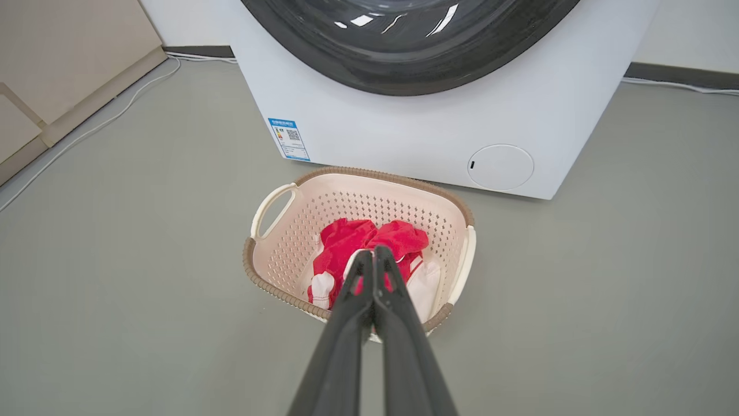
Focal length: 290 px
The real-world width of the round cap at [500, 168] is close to 11 cm.
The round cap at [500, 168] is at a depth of 52 cm.
